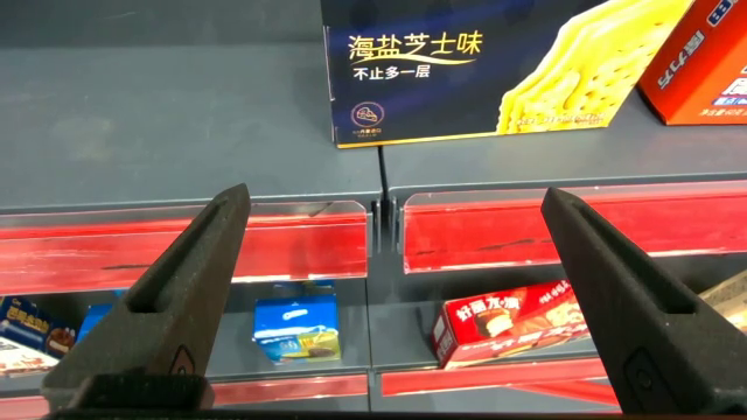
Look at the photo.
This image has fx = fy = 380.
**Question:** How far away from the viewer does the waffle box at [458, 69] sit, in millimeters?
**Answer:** 176 millimeters.

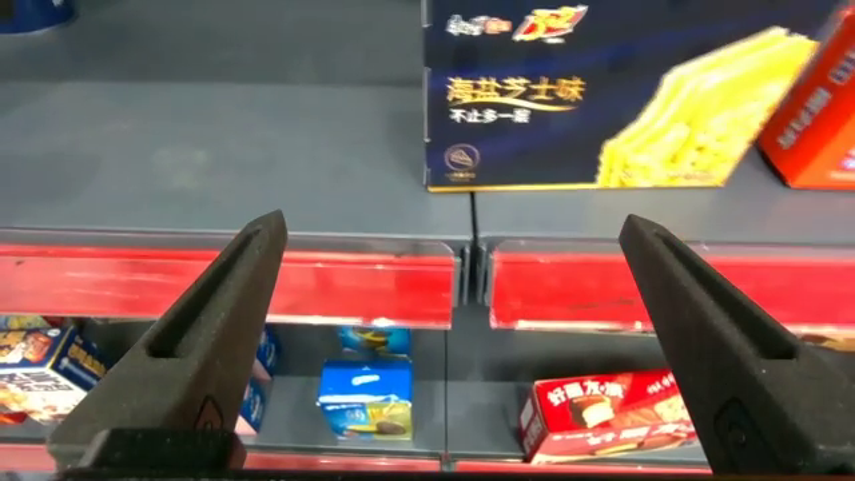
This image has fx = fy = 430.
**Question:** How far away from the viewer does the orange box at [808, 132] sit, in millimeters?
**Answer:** 211 millimeters.

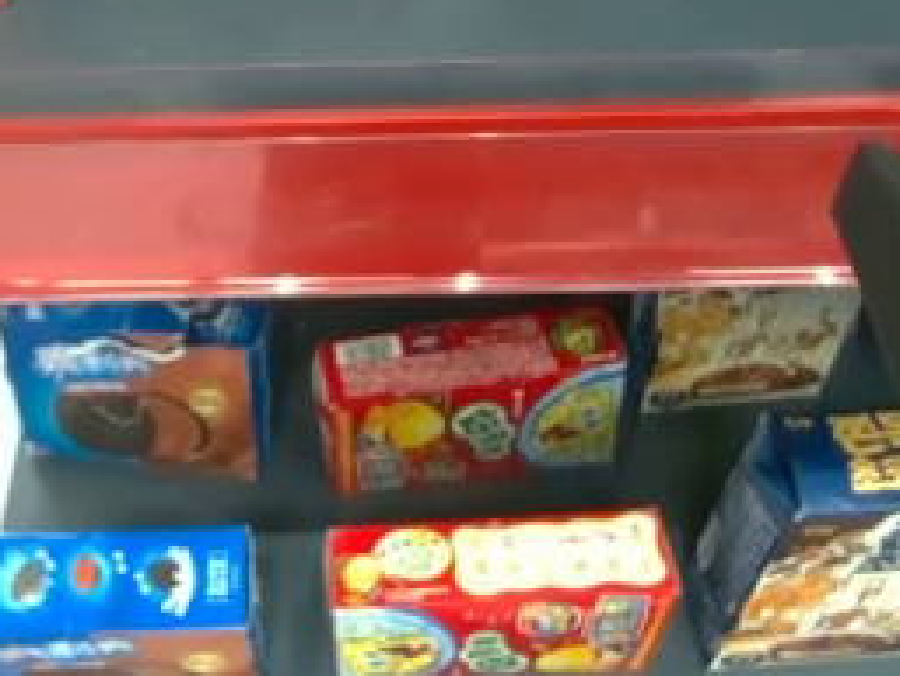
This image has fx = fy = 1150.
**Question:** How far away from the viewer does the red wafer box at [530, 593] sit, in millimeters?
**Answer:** 456 millimeters.

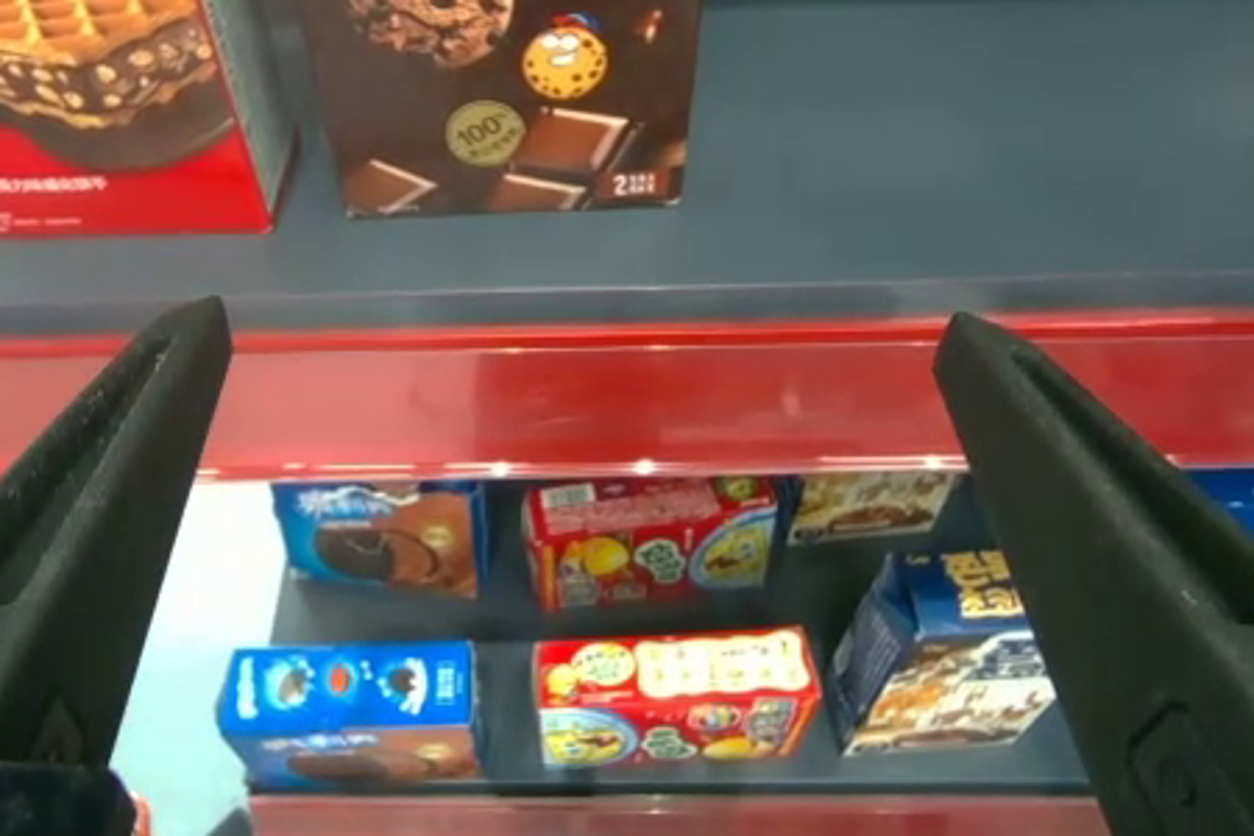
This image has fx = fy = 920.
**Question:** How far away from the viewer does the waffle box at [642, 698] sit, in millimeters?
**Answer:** 447 millimeters.

